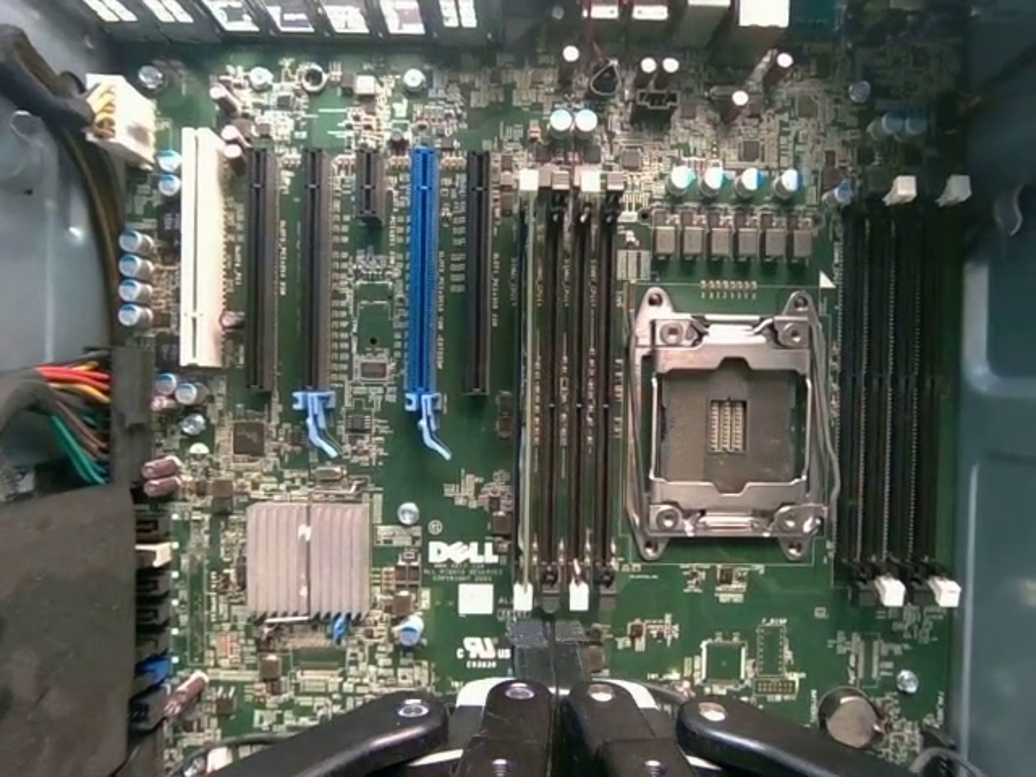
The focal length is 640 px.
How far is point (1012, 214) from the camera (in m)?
0.224
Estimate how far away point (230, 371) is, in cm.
24.4
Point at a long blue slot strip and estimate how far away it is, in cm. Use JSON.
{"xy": [423, 400], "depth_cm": 22.9}
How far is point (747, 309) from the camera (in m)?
0.245
